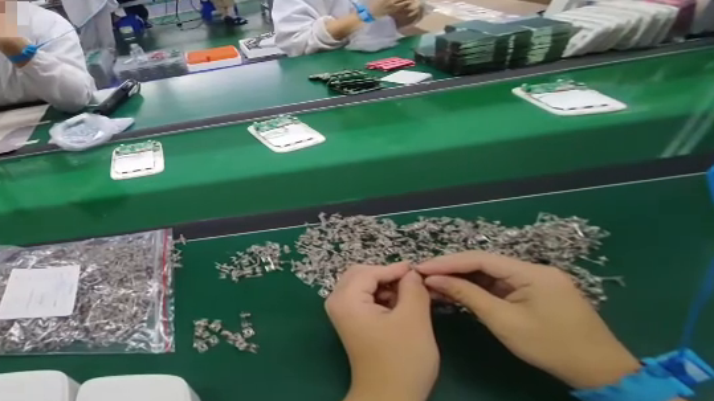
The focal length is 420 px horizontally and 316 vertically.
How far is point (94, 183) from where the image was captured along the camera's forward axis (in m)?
1.07

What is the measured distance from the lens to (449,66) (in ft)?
3.10

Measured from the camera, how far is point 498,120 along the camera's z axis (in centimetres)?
140.0

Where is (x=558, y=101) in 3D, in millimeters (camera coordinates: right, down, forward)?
(296, -217, 839)

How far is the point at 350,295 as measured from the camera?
1.215 feet

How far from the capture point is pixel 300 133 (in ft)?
2.37

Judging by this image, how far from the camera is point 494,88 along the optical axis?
1.31m

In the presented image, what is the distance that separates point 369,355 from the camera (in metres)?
0.35

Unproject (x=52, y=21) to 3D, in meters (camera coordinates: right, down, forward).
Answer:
(-0.644, -0.531, 0.714)

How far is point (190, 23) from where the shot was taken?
158.51 inches

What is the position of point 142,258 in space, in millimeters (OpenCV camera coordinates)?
(-233, 98, 455)

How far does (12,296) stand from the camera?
1.219 ft
